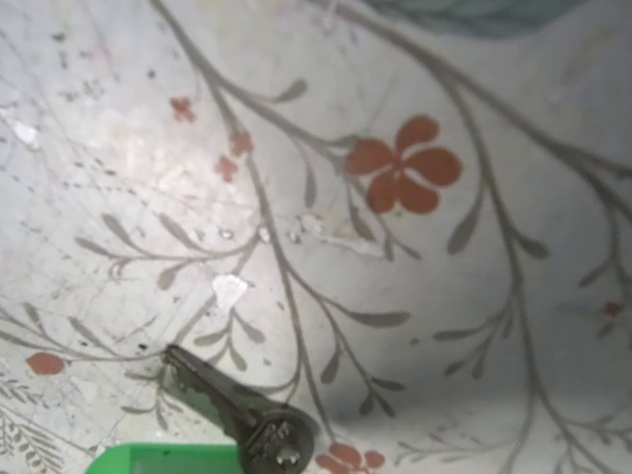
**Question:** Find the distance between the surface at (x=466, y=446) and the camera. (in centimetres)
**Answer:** roughly 10.3 centimetres

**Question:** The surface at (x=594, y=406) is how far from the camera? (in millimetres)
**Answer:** roughly 92 millimetres

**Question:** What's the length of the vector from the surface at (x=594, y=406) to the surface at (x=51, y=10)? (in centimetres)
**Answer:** roughly 11.5 centimetres

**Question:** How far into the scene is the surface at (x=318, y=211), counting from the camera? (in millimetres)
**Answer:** roughly 76 millimetres

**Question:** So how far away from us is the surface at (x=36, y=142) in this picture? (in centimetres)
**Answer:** roughly 7.4 centimetres

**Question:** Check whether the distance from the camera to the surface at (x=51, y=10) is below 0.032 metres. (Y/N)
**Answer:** N

